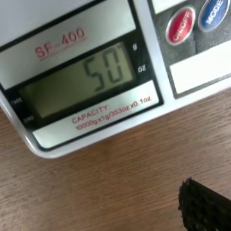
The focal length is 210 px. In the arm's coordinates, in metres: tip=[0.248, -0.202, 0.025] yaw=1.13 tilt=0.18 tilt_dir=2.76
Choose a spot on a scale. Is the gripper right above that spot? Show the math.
Scale: pixel (74, 77)
Going straight down, the gripper lands at: (85, 154)
Offset right in the image ≈ -0.005 m
Offset up in the image ≈ 0.050 m
Image right, in the arm's axes = (cos(yaw), sin(yaw)) = (cos(1.13), sin(1.13)) = (0.427, 0.904)
Image up, in the arm's axes = (-sin(yaw), cos(yaw)) = (-0.904, 0.427)
Move = offset right · image right + offset up · image up = -0.005 · (0.427, 0.904) + 0.050 · (-0.904, 0.427) = (-0.047, 0.017) m
New position = tip + move = (0.248, -0.202) + (-0.047, 0.017) = (0.201, -0.185) m
Length of the move = √((-0.047)² + 0.017²) = 0.050 m
Lined up (within 0.02 m)? 0.050 ≥ 0.02, so no
